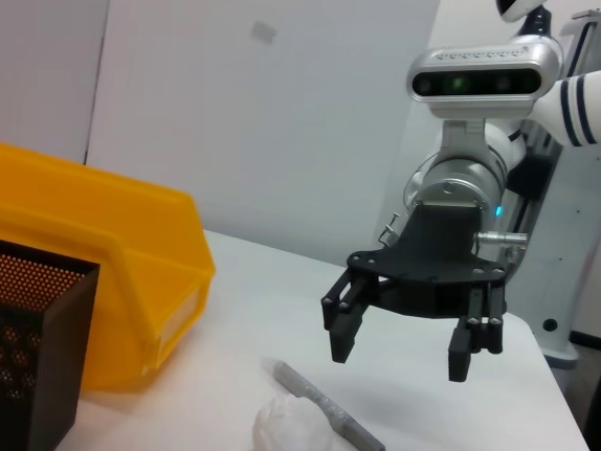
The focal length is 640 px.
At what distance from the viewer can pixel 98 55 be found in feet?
2.683

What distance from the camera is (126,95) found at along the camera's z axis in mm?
830

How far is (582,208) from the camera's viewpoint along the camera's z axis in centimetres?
198.6

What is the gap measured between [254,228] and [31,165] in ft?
1.225

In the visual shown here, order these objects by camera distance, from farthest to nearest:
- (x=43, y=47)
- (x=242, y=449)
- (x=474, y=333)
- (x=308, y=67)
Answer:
(x=308, y=67) > (x=43, y=47) > (x=242, y=449) > (x=474, y=333)

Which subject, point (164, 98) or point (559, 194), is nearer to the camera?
point (164, 98)

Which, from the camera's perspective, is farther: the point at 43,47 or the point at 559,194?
the point at 559,194

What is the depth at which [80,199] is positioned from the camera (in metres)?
0.534

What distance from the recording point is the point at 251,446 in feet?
1.409

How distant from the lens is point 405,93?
813mm

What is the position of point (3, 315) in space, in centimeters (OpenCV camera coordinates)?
(-14.4, 4.4, 31.3)

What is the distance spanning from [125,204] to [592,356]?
99.41 inches

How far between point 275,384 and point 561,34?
1822mm

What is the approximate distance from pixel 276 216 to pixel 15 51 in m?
0.372

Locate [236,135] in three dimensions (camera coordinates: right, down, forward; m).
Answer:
(-0.084, -0.118, 0.836)

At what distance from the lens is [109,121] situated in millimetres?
840

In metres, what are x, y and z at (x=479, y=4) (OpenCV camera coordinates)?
(0.651, -0.808, 2.348)

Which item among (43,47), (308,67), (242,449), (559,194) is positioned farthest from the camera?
(559,194)

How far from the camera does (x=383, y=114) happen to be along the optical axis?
0.821m

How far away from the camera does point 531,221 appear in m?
2.048

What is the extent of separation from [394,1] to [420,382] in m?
0.470

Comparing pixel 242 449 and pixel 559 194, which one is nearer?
pixel 242 449

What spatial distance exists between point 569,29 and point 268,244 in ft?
4.889
